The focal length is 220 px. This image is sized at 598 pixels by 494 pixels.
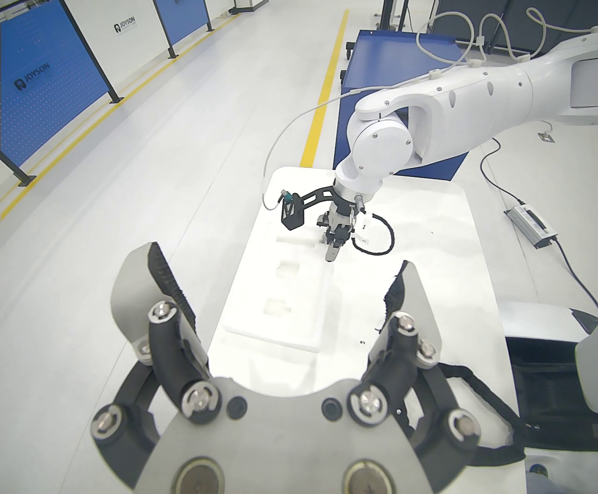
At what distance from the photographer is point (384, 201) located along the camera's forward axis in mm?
654

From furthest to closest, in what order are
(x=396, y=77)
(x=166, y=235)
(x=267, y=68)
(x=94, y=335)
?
(x=267, y=68) > (x=166, y=235) > (x=94, y=335) > (x=396, y=77)

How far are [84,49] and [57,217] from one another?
6.578ft

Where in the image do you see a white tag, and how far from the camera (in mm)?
[362, 241], 583 mm

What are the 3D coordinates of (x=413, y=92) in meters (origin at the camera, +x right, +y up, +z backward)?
(0.154, 0.192, -0.259)

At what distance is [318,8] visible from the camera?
443.2 cm

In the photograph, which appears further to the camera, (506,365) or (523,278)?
(523,278)

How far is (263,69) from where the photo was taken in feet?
8.965

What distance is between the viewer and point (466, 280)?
50.4cm

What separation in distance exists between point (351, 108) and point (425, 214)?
0.375 metres

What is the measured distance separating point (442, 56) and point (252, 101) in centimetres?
199.1

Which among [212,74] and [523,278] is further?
[212,74]

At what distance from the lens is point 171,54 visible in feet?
10.950

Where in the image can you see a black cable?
(392, 240)

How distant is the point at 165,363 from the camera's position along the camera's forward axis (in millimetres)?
71

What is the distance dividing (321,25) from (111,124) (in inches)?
150.14

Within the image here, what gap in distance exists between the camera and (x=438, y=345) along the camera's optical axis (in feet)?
0.267

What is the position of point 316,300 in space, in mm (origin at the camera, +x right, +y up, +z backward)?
(63, -101, -466)

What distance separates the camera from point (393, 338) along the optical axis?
8.0 cm
